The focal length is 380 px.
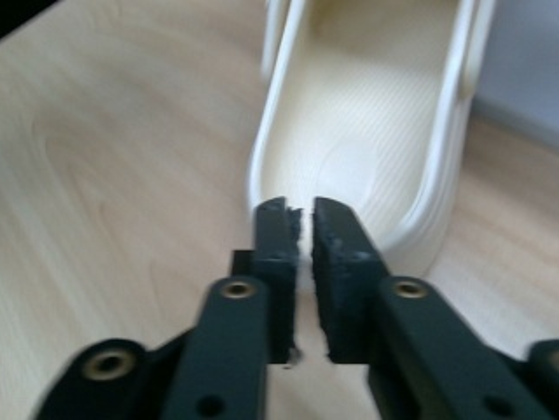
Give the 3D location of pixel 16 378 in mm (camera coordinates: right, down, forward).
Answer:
(-132, 85, 186)

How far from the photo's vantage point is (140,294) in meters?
0.196

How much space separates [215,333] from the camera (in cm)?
6.1

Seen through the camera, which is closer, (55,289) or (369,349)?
(369,349)

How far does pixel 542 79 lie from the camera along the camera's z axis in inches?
7.95

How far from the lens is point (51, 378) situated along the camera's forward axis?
0.183 meters

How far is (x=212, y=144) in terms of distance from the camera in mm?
238

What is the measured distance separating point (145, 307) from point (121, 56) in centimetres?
21.7

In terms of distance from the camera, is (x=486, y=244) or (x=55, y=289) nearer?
(x=486, y=244)

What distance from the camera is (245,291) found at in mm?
73

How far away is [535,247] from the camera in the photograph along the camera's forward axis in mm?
170

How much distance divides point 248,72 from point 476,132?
0.150 m

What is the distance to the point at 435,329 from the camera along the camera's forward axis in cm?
6.1

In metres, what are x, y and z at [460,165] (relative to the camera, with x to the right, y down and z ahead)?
(0.090, -0.022, 0.191)

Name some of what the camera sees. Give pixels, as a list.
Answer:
- cream foam clog (355,132)

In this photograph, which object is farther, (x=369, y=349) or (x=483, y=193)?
(x=483, y=193)

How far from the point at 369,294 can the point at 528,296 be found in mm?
121

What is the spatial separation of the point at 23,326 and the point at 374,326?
0.669 feet
